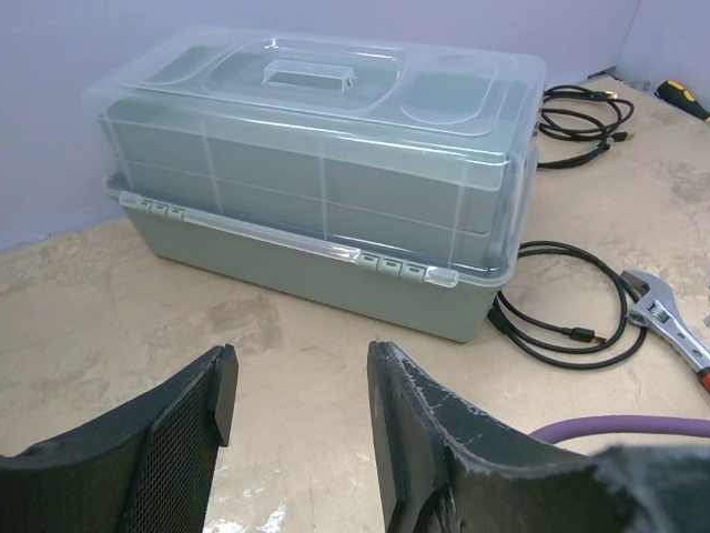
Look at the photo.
So how far away from us is the spot at (36, 380) in this picture, in inches? No need to be exact. Answer: 18 inches
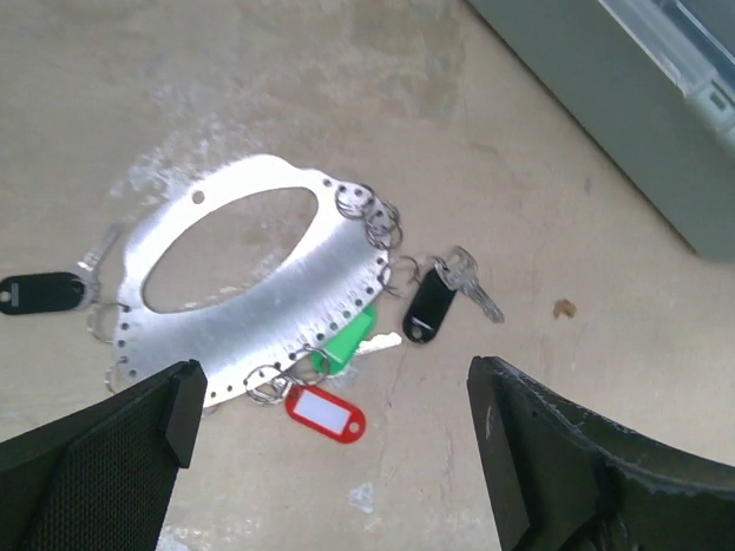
So how far away from us is the spot at (553, 27) in this picture, in inches? No need to be exact. Answer: 10 inches
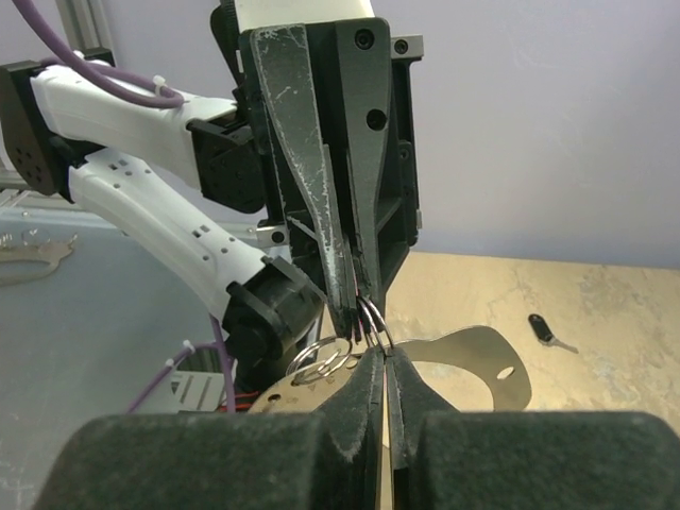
So how far away from us is the spot at (475, 141) in this picture, in inches? No need to be exact. Answer: 25 inches
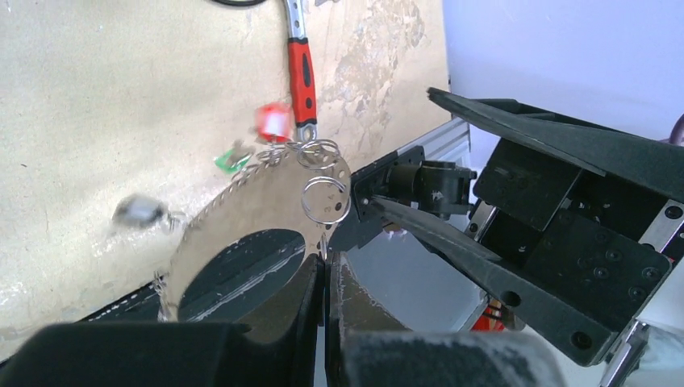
So how far away from us is the spot at (28, 300) in this picture, in inches? No need to be exact. Answer: 12 inches
